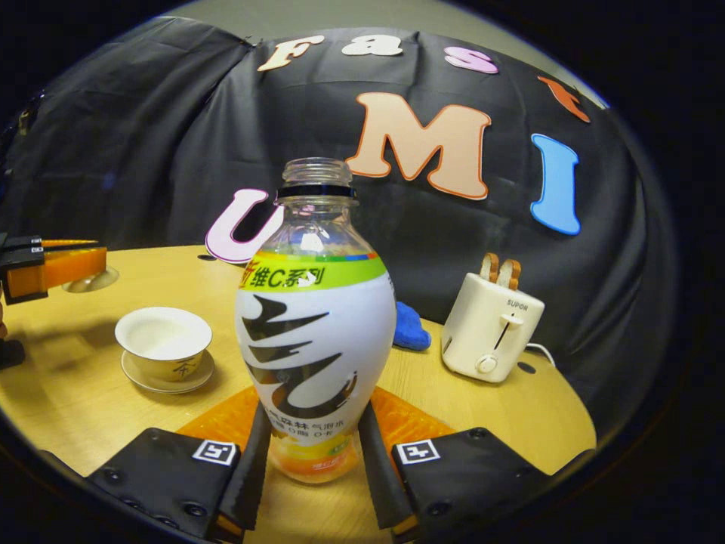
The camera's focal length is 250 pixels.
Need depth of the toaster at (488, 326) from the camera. ~332 mm
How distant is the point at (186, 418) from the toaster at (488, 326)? ~400 mm
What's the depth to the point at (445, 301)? ~604 mm
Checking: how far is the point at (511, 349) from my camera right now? ~316 mm
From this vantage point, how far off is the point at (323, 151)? ~612 mm
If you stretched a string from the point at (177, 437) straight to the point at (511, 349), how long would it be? ~415 mm
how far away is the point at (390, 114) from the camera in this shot ~551 mm
